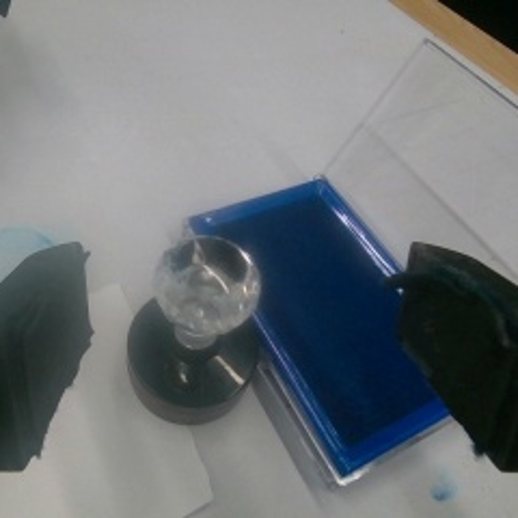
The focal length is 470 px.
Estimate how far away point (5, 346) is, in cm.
6.5
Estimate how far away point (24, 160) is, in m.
0.267
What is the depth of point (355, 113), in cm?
33.0
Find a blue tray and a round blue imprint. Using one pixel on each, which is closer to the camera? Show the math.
Blue tray: at (326, 316), depth: about 21.1 cm
Round blue imprint: at (7, 244), depth: about 23.2 cm
Depths: 21.1 < 23.2
Answer: blue tray
